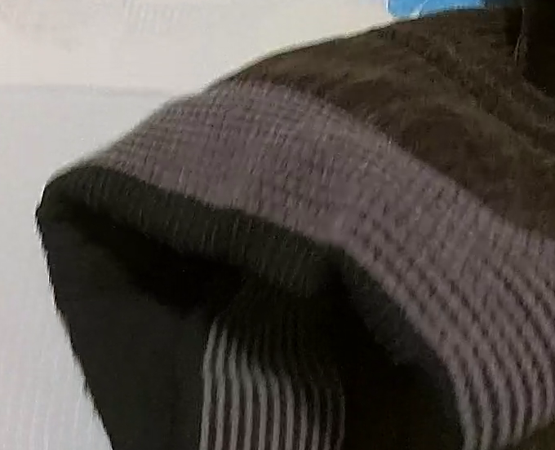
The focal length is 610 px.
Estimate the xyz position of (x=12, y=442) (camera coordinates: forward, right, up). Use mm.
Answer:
(146, -72, -56)

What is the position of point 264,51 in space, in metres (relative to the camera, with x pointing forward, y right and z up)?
(0.227, -0.005, 0.066)

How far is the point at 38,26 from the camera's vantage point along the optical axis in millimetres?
222

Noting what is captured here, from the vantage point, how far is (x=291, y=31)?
0.772ft

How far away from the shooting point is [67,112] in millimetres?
202

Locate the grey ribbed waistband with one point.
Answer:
(389, 231)

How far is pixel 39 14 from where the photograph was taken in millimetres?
225

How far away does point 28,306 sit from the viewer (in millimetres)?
166

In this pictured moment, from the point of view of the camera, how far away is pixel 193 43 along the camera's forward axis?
0.23 m

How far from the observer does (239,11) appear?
23.8 centimetres

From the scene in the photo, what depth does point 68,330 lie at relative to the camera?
161mm
